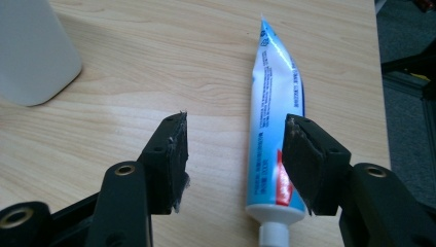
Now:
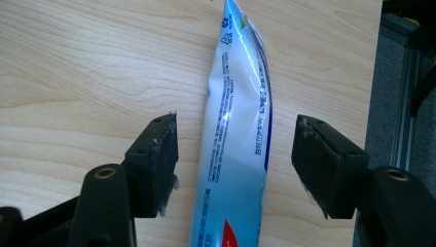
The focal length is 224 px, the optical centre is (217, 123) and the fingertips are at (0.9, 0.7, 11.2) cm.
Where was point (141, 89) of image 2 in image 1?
[201, 84]
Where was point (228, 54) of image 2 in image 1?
[267, 51]
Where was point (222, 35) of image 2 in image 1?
[261, 41]
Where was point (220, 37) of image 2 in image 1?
[259, 43]
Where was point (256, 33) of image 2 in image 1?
[284, 44]
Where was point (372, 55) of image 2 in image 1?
[376, 63]
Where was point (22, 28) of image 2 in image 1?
[122, 51]
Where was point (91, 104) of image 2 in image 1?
[166, 93]
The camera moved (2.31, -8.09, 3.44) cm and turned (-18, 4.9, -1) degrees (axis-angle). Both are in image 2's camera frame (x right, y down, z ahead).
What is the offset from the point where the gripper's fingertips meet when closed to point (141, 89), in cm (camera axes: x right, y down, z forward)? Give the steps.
Match in image 1: (201, 84)
Lens distortion: small
With the camera's turn undone = (201, 84) rotated by (18, -4.9, 1) degrees = (180, 3)
Disparity in y = 3 - 89 = -86 px
Pixels from centre = 3 - 123 = -120 px
Depth = (focal length * move down - pixels from centre * move ahead) / disparity = (224 * (-8.09) - (-120) * 3.44) / (-86) = (-1812.16 - (-412.8)) / (-86) = -1399.36 / (-86) = 16.3 cm
Right of the camera = (x - centre x) * depth / focal length = (141 - 217) * 16.3 / 224 = -5.5 cm
Down from the camera = (y - centre y) * depth / focal length = (89 - 123) * 16.3 / 224 = -2.5 cm
From the fingertips = (right, down, depth) - fingertips = (-5.5, -2.5, 16.3) - (0.9, 0.7, 11.2) = (-6.4, -3.2, 5.1) cm
Would the fingertips close on that exact spot? no
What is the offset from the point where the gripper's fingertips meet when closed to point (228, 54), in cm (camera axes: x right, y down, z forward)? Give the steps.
Match in image 1: (267, 51)
Lens distortion: small
With the camera's turn undone = (267, 51) rotated by (18, -4.9, 1) degrees = (256, -36)
Disparity in y = -36 - 54 = -90 px
Pixels from centre = -36 - 123 = -159 px
Depth = (focal length * move down - pixels from centre * move ahead) / disparity = (224 * (-8.09) - (-159) * 3.44) / (-90) = (-1812.16 - (-546.96)) / (-90) = -1265.2 / (-90) = 14.1 cm
Right of the camera = (x - centre x) * depth / focal length = (228 - 217) * 14.1 / 224 = 0.7 cm
Down from the camera = (y - centre y) * depth / focal length = (54 - 123) * 14.1 / 224 = -4.3 cm
From the fingertips = (right, down, depth) - fingertips = (0.7, -4.3, 14.1) - (0.9, 0.7, 11.2) = (-0.2, -5.0, 2.9) cm
Would the fingertips close on that exact spot? no
